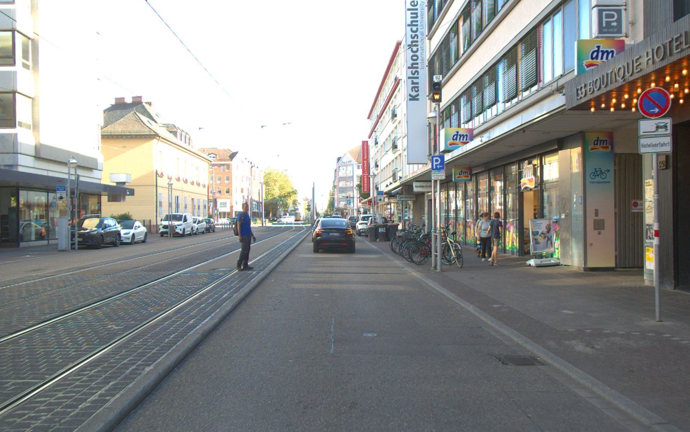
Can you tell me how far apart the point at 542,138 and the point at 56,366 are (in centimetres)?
1403

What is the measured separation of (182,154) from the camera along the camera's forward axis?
68640mm

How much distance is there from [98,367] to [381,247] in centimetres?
2531

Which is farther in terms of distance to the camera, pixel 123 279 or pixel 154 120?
pixel 154 120

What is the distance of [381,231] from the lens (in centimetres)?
3778

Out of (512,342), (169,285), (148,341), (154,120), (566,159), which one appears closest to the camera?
(148,341)

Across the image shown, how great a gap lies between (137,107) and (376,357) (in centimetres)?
7136

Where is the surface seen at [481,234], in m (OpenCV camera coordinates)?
(4.50, 0.58, 19.78)

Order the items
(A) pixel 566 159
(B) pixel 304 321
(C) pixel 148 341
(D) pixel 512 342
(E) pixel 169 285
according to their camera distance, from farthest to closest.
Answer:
(A) pixel 566 159 → (E) pixel 169 285 → (B) pixel 304 321 → (D) pixel 512 342 → (C) pixel 148 341

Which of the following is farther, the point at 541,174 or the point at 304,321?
the point at 541,174

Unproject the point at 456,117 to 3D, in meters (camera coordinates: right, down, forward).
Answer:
(5.60, -4.70, 30.12)

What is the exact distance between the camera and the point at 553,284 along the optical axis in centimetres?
1320

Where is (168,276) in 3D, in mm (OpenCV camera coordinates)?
(-4558, 1491, 15553)

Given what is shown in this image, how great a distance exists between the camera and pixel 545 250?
56.3 feet

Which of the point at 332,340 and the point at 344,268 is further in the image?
the point at 344,268

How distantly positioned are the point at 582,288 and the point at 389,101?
51.2m

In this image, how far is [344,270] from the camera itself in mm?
18031

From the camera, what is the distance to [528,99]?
1916 centimetres

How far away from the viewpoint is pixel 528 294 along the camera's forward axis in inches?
466

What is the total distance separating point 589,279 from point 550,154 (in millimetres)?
5284

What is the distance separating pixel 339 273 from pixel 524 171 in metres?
7.57

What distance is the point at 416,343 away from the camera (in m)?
7.52

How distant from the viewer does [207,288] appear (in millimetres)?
12813
